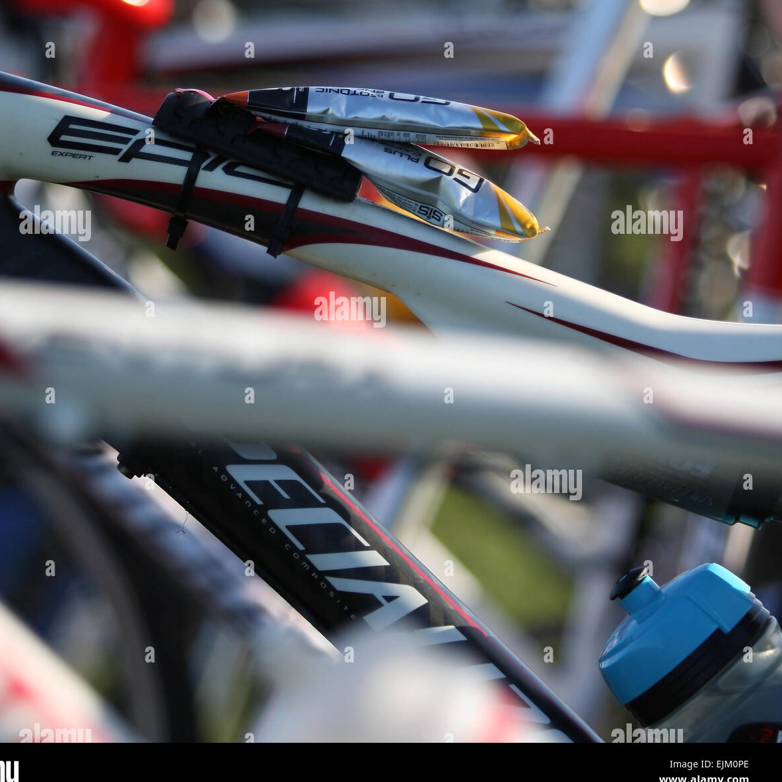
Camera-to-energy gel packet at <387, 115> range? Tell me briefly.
That's 61.2 centimetres.
